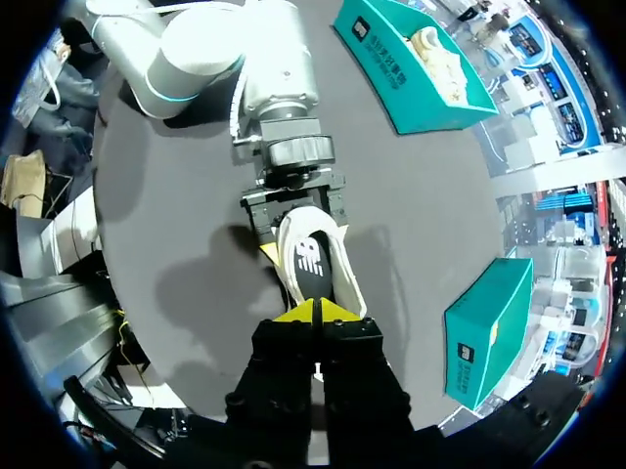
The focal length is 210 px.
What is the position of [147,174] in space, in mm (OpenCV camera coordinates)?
(-281, -83, 249)

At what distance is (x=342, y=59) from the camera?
356mm

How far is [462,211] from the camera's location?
41.6cm

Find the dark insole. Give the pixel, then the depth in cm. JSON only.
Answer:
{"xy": [315, 269], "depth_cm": 27.5}

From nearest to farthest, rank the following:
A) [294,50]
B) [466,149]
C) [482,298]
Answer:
[294,50], [482,298], [466,149]

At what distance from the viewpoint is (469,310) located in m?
0.34

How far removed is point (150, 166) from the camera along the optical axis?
251 mm

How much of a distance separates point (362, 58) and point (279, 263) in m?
0.46

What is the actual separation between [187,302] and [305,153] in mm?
279

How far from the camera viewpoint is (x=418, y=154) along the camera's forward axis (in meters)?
0.39

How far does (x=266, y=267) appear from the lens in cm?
29.8

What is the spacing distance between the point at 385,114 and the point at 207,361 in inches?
22.71

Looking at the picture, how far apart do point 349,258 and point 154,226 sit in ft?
1.06

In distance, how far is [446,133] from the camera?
1.383 ft

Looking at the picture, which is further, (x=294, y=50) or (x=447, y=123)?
(x=447, y=123)

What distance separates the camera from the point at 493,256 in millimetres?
456

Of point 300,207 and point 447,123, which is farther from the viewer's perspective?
point 447,123

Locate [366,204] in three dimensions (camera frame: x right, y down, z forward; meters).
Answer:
(0.083, -0.034, 0.345)
